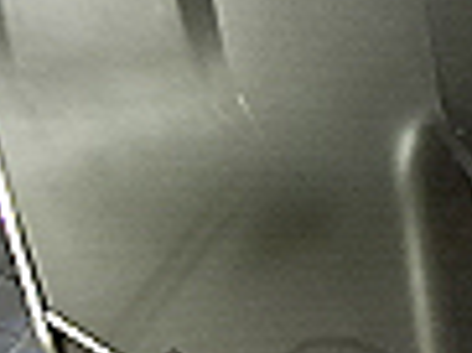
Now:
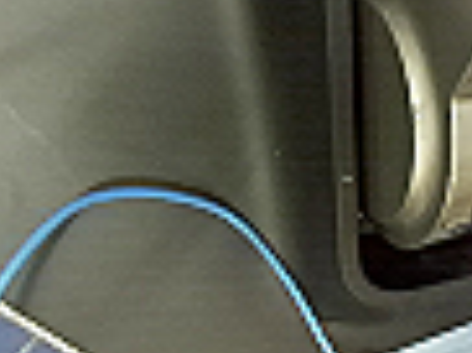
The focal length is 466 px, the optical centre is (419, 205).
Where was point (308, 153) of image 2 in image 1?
[463, 324]
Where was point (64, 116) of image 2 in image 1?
[311, 325]
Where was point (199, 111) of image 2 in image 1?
[388, 304]
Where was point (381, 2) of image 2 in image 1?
out of view
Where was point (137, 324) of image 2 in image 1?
out of view
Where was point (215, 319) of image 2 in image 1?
out of view
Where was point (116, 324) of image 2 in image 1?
out of view
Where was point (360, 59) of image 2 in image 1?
out of view
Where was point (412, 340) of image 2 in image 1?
out of view
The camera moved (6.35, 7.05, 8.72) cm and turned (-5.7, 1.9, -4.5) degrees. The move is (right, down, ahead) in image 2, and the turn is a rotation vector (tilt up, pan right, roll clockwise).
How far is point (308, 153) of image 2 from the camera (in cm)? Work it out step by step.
In image 1: (463, 324)
Lens distortion: small
With the camera's turn undone = (463, 324) rotated by (5.7, -1.9, 4.5) degrees = (439, 278)
Disparity in x = 439 - 308 = 131 px
Pixels from centre = 439 - 419 = 20 px
Depth = (focal length * move right - pixels from centre * move ahead) / disparity = (466 * 6.35 - 20 * 8.72) / 131 = (2959.1 - 174.4) / 131 = 2784.7 / 131 = 21.3 cm
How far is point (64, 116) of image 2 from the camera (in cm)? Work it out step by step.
In image 1: (311, 325)
Lens distortion: small
With the camera's turn undone = (311, 325) rotated by (5.7, -1.9, 4.5) degrees = (290, 268)
Disparity in x = 290 - 64 = 226 px
Pixels from centre = 290 - 419 = -129 px
Depth = (focal length * move right - pixels from centre * move ahead) / disparity = (466 * 6.35 - (-129) * 8.72) / 226 = (2959.1 - (-1124.88)) / 226 = 4083.98 / 226 = 18.1 cm
